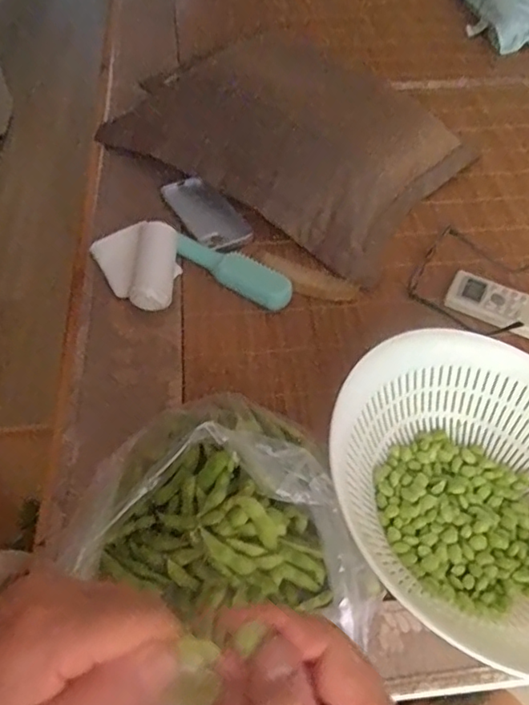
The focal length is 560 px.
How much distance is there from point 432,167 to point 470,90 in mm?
342

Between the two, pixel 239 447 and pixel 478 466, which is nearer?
pixel 239 447

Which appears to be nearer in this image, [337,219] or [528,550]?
[528,550]

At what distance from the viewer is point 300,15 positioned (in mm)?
1239

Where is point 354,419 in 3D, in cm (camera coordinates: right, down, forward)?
(7.8, 5.8, 48.8)

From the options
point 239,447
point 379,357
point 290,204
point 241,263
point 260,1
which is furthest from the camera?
point 260,1

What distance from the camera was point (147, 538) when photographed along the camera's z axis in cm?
45.8

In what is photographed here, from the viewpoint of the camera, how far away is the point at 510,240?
75.9cm

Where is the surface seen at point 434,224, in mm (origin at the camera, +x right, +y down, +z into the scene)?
(232, -174, 764)

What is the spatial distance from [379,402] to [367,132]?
446 mm

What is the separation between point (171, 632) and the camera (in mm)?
219

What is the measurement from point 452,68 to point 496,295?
2.207 ft

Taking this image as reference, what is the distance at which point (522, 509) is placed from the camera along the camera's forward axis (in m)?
0.499

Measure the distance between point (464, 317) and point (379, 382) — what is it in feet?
0.694

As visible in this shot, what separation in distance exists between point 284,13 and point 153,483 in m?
1.181

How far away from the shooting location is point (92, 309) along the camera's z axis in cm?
66.6

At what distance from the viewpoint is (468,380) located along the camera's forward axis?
533 millimetres

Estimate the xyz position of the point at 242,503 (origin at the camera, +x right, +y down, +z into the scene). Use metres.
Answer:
(-0.017, 0.119, 0.441)

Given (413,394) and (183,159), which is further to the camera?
(183,159)

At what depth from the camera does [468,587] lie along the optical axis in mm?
452

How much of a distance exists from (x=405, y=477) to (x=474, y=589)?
0.104 metres

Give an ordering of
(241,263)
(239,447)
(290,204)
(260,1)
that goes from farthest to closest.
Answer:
(260,1) > (290,204) > (241,263) > (239,447)

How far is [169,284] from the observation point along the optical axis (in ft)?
2.175
